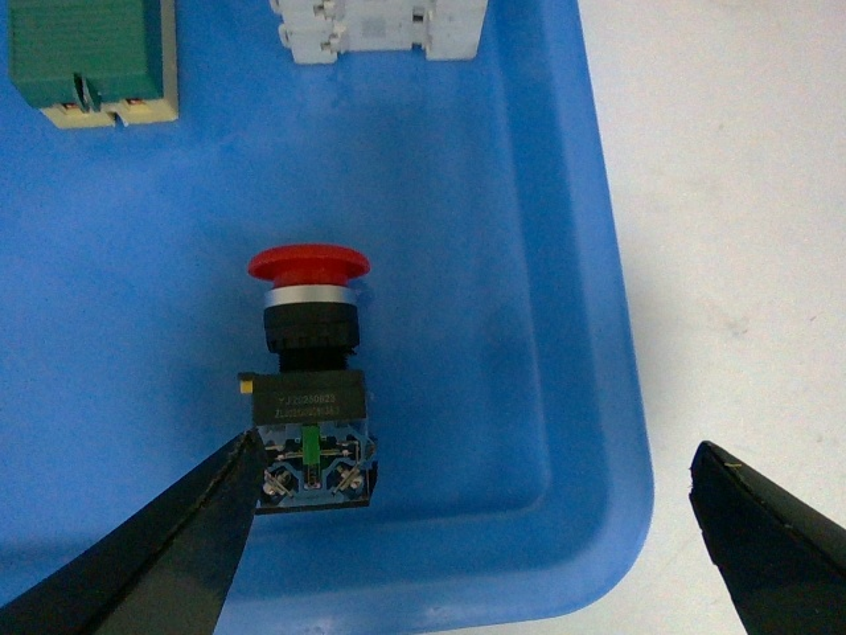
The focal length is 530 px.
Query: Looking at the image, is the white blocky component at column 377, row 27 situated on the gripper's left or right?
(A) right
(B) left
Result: B
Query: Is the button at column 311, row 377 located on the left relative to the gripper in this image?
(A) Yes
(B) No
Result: A
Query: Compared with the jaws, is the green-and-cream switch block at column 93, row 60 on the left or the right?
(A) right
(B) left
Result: B
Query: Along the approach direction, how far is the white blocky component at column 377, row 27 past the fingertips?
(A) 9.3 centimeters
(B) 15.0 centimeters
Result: B
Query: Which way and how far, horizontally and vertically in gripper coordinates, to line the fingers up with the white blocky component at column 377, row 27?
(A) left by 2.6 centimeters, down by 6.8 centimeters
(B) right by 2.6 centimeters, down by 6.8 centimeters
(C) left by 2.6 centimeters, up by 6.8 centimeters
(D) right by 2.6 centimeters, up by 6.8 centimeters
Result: C
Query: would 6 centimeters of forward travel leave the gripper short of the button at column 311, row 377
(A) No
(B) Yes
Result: A
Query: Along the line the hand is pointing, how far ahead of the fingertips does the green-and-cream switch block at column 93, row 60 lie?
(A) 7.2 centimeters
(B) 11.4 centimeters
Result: B
